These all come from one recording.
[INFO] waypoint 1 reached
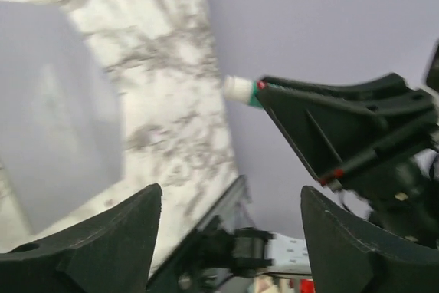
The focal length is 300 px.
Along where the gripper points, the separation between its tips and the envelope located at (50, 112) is 16 centimeters.
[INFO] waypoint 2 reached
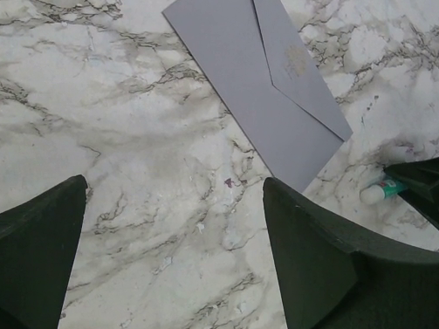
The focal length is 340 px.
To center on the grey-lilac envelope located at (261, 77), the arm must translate right.
